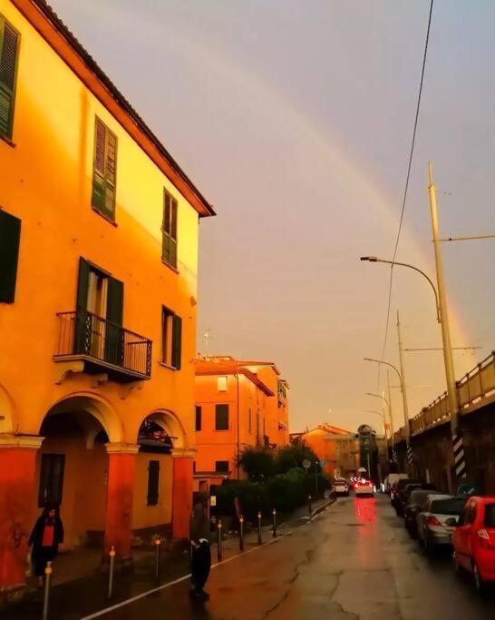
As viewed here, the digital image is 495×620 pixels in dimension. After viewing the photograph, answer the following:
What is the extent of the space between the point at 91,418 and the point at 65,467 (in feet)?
6.07

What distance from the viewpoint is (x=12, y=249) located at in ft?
36.4

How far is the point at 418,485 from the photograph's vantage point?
98.8ft

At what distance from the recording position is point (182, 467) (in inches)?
722

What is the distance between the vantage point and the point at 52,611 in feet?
31.0

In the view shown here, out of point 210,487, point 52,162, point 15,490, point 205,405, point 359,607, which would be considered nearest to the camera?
point 359,607

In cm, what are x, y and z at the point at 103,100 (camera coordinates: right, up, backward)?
(-382, 556, -1509)

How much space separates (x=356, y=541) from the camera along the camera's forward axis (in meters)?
19.5

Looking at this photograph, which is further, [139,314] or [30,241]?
[139,314]

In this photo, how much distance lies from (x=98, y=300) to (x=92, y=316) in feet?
5.61

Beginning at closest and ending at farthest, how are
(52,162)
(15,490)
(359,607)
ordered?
1. (359,607)
2. (15,490)
3. (52,162)

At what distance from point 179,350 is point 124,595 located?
28.8 ft

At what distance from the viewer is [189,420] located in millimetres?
18812

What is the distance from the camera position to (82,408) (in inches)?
560

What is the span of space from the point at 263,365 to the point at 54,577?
54.0m

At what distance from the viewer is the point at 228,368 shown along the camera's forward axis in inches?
1991

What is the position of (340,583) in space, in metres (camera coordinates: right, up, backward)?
(1.83, -5.38, -11.21)

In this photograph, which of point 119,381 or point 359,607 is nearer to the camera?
point 359,607

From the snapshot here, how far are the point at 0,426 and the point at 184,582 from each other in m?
5.09

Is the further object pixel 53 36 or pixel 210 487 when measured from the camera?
pixel 210 487

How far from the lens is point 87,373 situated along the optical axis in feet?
43.1

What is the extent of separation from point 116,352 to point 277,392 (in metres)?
59.3

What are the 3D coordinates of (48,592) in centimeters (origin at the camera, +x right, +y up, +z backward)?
(-295, -418, -842)
